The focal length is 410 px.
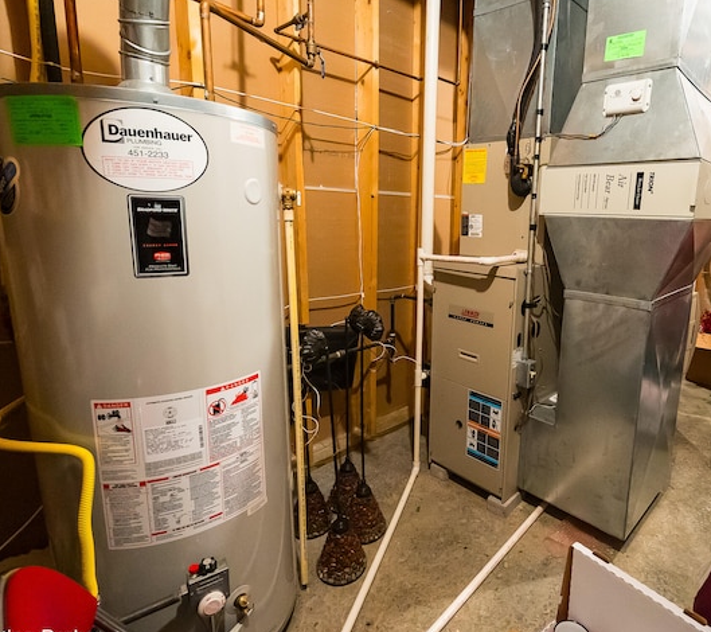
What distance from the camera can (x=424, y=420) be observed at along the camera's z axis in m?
2.78

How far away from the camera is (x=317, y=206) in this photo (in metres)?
2.09

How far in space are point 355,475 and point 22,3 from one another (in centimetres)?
221

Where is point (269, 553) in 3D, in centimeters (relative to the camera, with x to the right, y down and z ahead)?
(-26, 70, 124)

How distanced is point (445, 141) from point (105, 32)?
1898 mm

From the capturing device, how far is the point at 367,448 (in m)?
2.53

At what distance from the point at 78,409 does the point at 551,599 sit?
1.72 metres

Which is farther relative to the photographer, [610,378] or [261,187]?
[610,378]

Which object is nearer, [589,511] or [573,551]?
[573,551]

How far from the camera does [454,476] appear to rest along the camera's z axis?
2.28 metres

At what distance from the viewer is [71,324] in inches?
33.2

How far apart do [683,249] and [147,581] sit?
1.98 m

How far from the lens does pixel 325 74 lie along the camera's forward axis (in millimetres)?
1987

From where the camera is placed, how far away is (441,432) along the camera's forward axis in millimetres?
2207

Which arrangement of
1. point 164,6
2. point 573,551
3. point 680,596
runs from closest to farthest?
point 164,6 < point 573,551 < point 680,596

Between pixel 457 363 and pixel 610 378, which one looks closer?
pixel 610 378

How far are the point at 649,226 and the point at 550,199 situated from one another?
0.36m

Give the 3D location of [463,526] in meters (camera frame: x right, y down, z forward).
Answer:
(0.48, 0.94, 1.94)

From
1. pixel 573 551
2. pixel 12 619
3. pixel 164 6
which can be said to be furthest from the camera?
pixel 573 551

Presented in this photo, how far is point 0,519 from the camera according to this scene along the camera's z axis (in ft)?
4.78

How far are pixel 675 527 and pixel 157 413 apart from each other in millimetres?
2264

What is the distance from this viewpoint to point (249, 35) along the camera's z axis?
1706mm

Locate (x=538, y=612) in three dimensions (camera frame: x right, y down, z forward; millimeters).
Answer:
(639, 1041, 1553)
